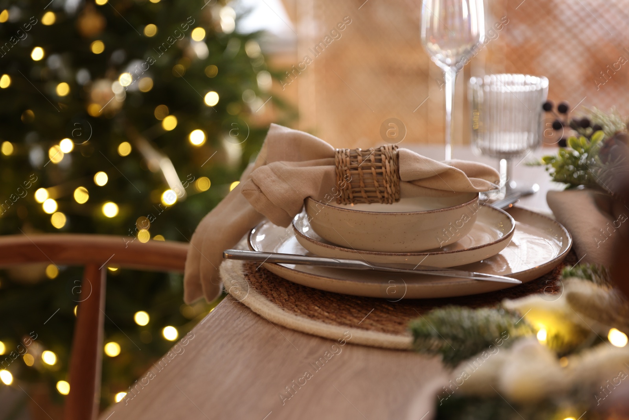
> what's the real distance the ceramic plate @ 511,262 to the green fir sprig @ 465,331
approx. 21.5cm
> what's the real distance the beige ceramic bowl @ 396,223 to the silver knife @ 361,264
approx. 5.1cm
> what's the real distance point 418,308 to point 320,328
approx. 9.2cm
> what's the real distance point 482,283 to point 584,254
approx. 15.0cm
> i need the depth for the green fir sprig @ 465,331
approx. 57.8cm
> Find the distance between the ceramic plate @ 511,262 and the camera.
approx. 77.6cm
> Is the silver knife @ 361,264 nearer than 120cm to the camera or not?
yes
